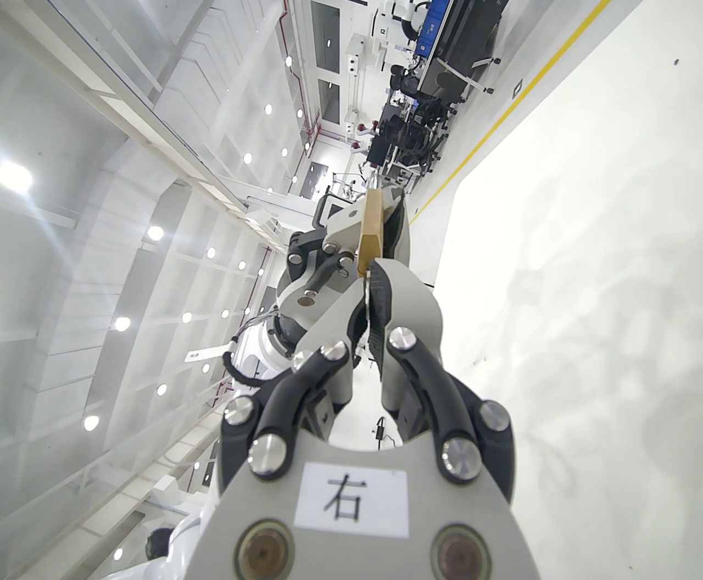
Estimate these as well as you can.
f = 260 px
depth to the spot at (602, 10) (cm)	131.8
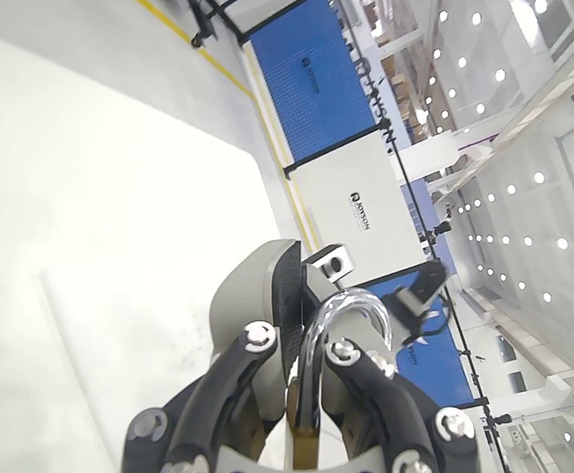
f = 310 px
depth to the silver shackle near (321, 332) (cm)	10.8
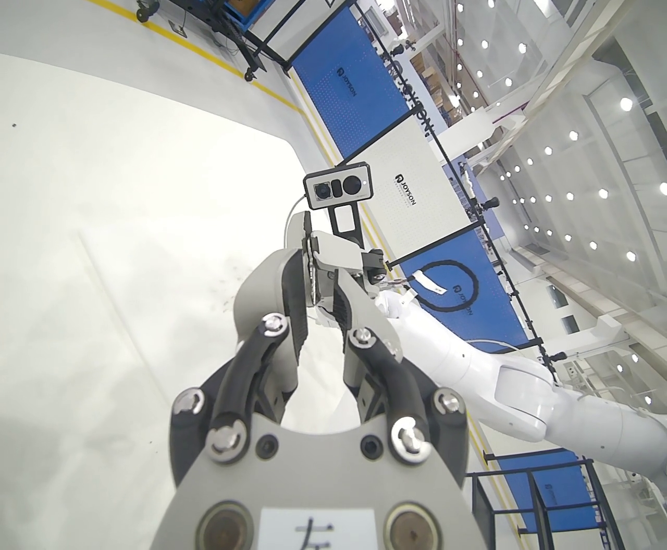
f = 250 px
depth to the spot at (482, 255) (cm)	259.3
